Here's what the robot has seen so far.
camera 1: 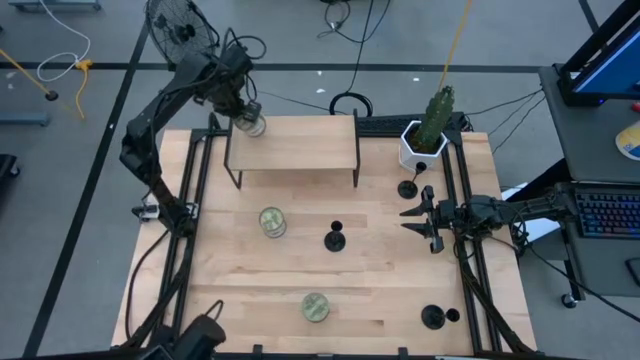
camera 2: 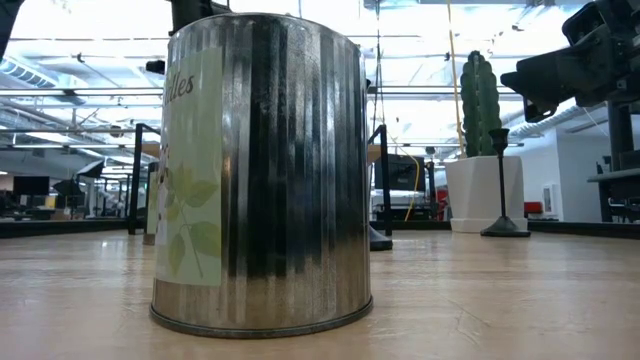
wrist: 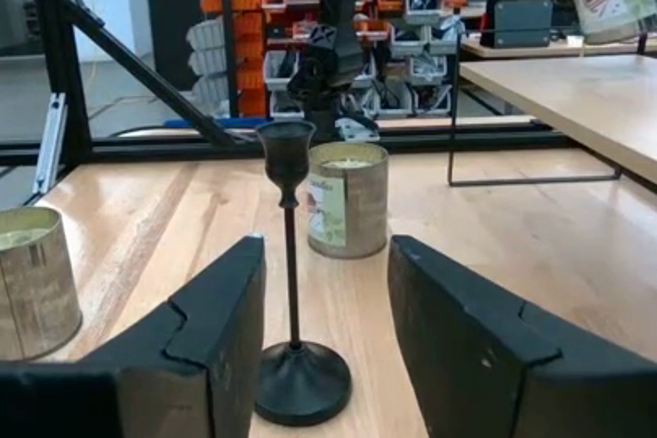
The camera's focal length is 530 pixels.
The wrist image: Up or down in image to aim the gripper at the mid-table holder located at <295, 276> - down
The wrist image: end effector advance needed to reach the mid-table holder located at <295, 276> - 0.16 meters
